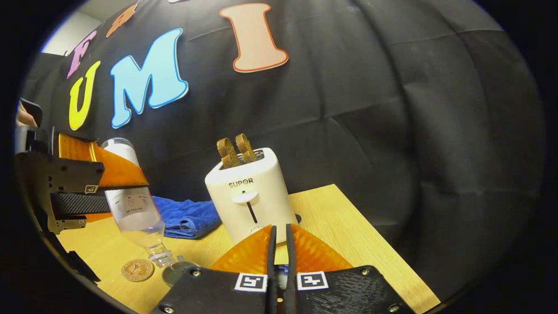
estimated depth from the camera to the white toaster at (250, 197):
9 in
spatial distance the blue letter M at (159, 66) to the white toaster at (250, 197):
20 in
